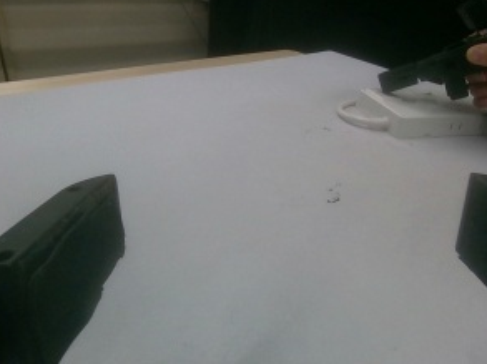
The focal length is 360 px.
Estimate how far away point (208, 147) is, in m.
0.319
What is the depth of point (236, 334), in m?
0.164
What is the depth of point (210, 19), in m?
1.601
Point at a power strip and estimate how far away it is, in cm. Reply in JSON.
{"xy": [414, 113], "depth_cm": 38.3}
